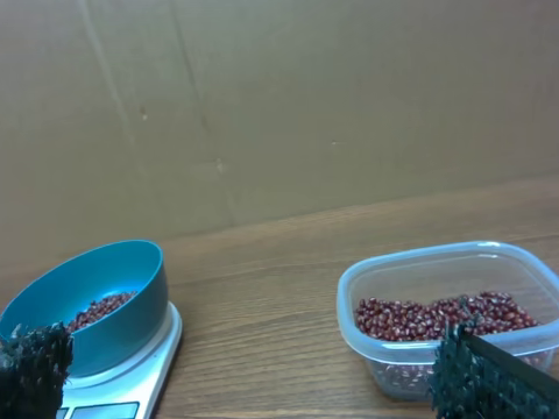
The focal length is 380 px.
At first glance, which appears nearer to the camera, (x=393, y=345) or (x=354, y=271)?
(x=393, y=345)

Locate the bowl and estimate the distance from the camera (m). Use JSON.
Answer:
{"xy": [93, 305], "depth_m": 0.435}

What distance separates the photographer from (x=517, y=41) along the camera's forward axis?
0.52 m

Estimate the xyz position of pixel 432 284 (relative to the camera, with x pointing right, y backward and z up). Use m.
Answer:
(0.139, -0.351, -0.068)

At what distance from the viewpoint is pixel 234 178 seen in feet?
2.09

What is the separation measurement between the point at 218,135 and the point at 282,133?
104 millimetres

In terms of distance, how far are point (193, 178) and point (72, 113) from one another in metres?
0.23

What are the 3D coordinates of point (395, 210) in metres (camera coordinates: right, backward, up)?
(0.176, -0.590, -0.001)

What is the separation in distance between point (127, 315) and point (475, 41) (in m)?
0.55

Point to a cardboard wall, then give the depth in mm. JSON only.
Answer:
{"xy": [261, 105], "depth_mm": 584}

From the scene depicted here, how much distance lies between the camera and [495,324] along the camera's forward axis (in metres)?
0.31

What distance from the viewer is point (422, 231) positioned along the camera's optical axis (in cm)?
51.6

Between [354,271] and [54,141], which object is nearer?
[354,271]

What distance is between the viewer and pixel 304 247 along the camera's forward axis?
21.56 inches

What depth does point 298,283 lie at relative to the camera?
47.3cm

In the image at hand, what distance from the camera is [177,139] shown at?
61.6 cm

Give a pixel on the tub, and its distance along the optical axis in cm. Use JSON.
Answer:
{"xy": [395, 353], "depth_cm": 25.8}

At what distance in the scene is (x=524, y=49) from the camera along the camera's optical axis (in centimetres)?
52.4

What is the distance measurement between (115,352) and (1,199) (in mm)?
542

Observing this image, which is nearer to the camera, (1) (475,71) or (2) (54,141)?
(1) (475,71)
